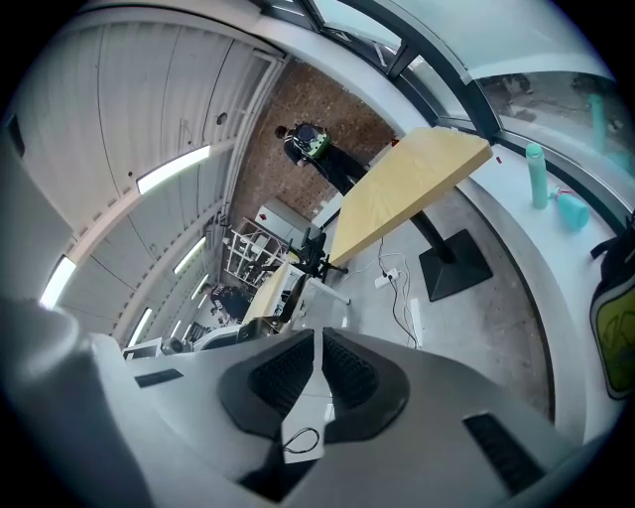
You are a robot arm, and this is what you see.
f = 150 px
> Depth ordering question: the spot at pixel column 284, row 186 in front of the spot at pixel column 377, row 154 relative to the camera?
no
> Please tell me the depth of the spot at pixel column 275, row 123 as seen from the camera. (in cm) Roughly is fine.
235
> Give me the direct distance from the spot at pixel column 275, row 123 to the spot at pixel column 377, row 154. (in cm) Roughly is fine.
209
